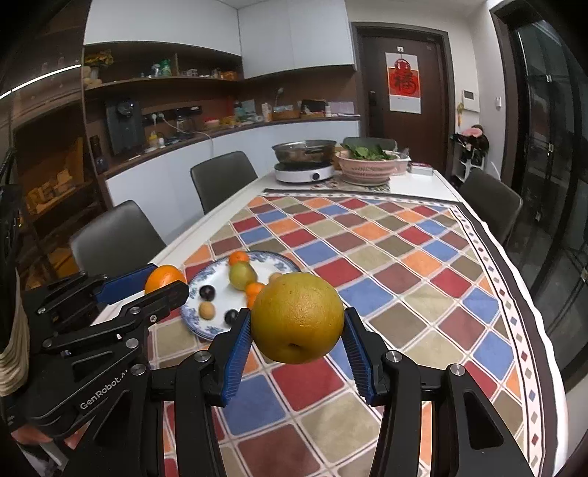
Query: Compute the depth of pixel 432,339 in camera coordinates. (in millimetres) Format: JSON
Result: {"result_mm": 260}
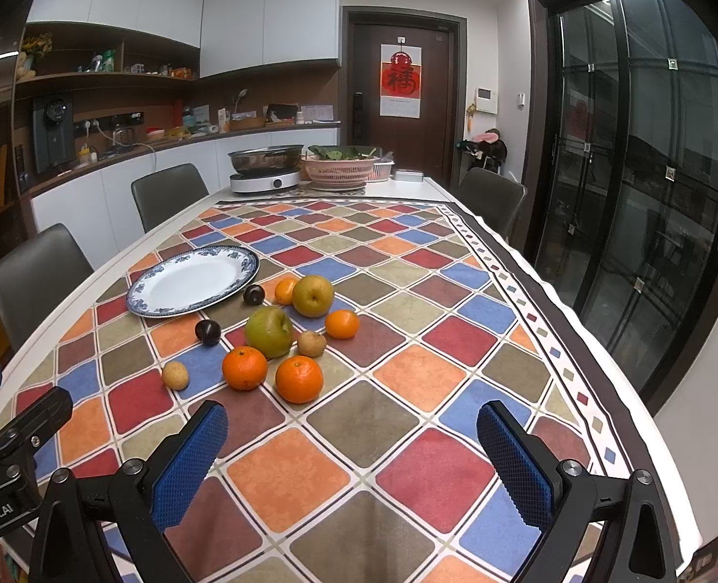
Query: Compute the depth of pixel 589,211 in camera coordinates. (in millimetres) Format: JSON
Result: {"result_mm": 1243}
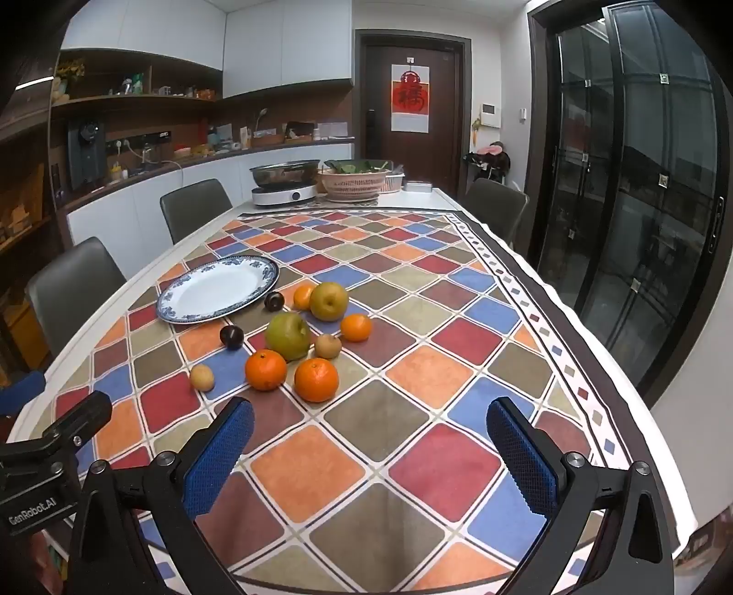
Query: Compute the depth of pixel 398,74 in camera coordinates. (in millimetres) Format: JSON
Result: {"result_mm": 1778}
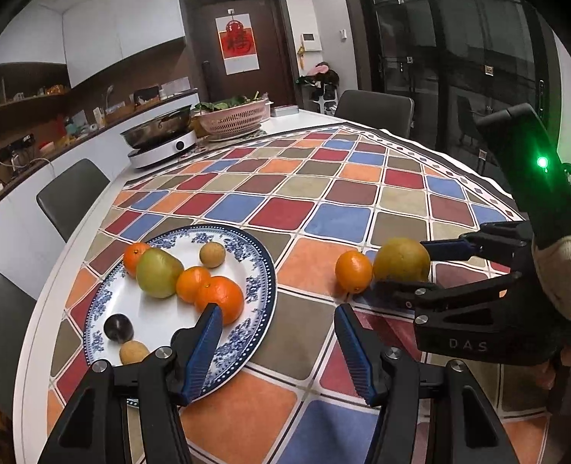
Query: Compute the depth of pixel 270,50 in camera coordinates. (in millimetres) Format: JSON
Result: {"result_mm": 1834}
